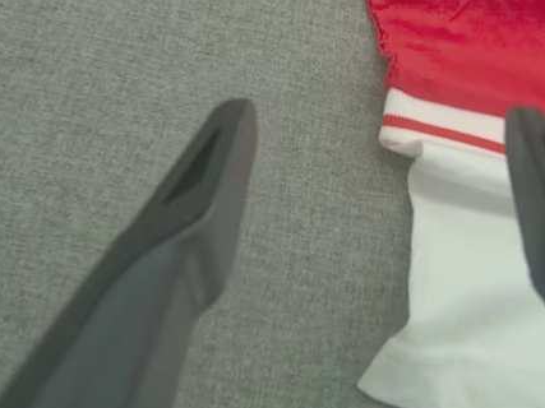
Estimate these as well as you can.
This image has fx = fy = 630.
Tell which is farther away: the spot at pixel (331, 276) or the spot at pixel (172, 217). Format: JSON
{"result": "spot at pixel (331, 276)"}
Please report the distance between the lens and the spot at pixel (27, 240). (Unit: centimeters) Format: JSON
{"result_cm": 17.1}
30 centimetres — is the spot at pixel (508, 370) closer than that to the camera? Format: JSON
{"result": true}
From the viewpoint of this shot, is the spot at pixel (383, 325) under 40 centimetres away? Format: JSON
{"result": true}
